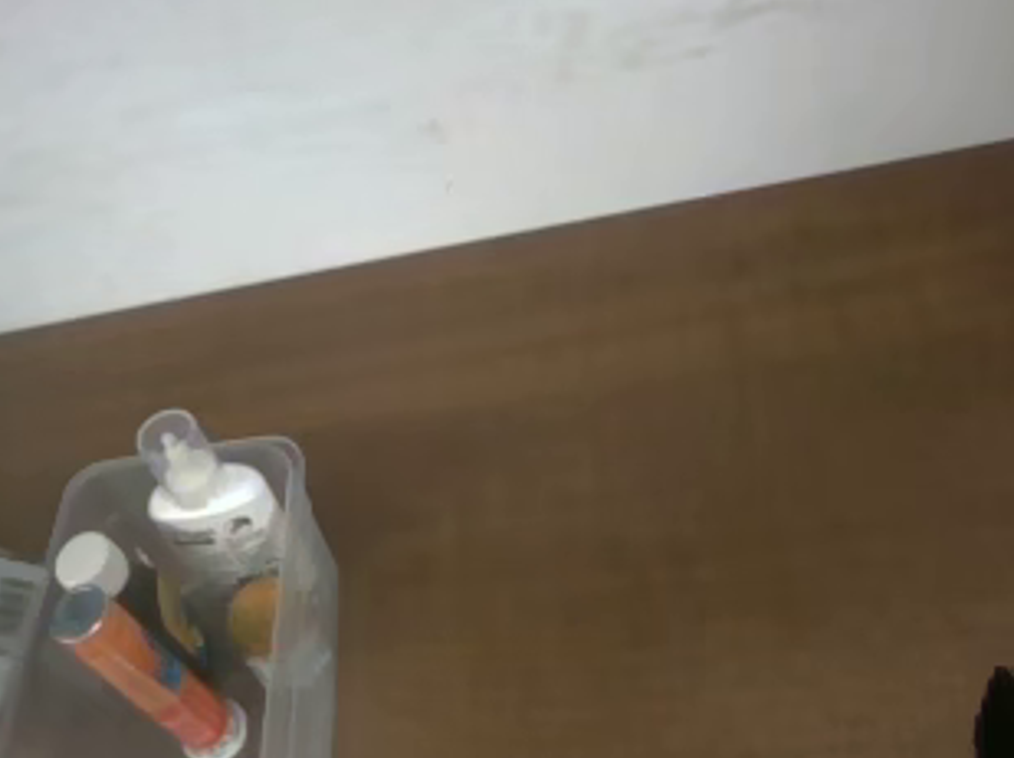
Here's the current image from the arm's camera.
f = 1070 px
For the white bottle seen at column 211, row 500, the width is 5.1 centimeters.
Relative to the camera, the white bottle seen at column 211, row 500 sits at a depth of 52.6 centimeters.
